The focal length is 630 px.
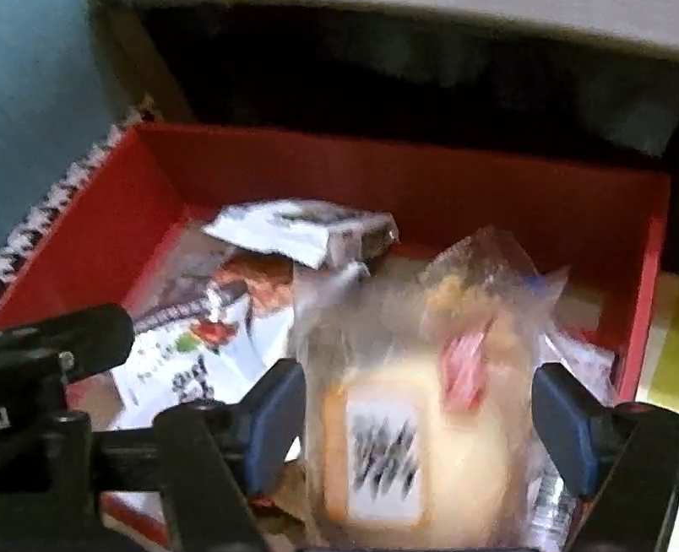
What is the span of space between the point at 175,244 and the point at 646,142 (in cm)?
27.4

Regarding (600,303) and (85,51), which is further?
(85,51)

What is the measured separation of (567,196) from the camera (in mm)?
243

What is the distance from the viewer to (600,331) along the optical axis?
259 millimetres

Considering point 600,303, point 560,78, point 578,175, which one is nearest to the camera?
point 560,78

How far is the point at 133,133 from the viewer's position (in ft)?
1.13

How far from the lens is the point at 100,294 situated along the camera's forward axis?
0.34 metres

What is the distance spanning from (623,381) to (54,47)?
0.32 meters

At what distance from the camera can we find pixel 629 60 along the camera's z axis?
17.6cm

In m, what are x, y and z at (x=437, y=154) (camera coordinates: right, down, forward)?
(0.041, -0.052, 0.260)

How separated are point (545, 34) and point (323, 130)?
0.16 m

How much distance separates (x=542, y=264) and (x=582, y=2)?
0.14m

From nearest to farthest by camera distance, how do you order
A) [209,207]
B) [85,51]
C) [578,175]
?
[578,175]
[85,51]
[209,207]

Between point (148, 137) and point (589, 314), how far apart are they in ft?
0.84

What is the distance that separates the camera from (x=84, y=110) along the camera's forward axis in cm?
33.2

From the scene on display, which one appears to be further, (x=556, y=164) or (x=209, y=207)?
(x=209, y=207)

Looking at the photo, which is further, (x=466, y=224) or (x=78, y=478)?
(x=466, y=224)

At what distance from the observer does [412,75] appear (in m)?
0.25

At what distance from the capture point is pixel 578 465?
9.6cm

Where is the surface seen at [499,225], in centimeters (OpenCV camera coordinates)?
(7.2, -2.2, 27.7)

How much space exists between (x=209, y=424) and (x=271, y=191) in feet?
0.82

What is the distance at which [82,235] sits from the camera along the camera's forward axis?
1.074 ft

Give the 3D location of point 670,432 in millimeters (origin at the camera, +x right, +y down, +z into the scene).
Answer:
(48, 24, 81)
